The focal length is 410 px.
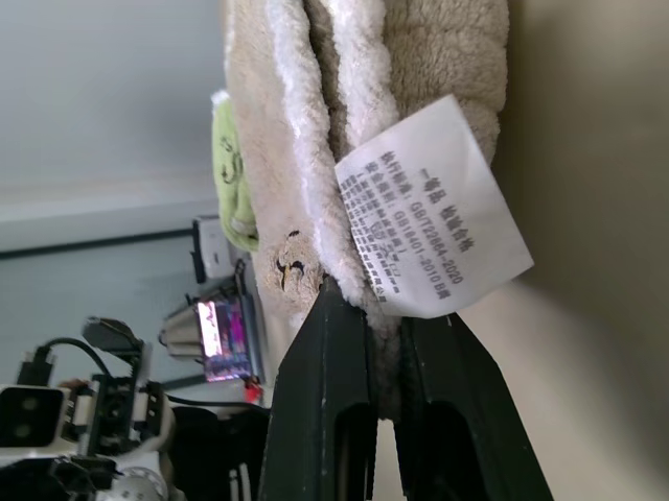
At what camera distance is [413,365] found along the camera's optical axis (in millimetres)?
64

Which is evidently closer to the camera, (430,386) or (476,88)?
(430,386)

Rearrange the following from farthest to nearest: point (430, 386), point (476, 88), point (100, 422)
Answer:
point (100, 422) > point (476, 88) > point (430, 386)

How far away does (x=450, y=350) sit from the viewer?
0.064m

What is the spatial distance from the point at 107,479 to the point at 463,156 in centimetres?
31.8

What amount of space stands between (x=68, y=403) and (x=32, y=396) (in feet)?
0.078

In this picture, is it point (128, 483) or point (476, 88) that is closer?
point (476, 88)

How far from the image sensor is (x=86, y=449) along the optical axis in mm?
271

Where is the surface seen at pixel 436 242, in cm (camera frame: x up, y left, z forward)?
(0.1, -1.6, 6.2)

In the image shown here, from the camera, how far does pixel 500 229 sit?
0.200 ft

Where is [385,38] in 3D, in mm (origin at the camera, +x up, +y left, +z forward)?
(39, -10, 77)

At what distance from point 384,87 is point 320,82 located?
0.58 inches

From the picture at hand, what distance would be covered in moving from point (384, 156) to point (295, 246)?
0.060 metres

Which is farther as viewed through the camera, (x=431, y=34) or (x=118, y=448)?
(x=118, y=448)

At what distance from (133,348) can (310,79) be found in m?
0.278

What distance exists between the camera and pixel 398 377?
0.069 meters

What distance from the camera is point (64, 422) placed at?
29.2cm

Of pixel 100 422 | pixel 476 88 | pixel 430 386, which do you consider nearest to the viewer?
pixel 430 386

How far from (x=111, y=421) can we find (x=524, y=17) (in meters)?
0.324

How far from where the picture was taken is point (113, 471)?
0.275 m

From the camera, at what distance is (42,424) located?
285 millimetres

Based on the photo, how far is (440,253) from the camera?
2.47 inches

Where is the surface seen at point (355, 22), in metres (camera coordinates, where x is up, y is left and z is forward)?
(0.037, -0.004, 0.068)
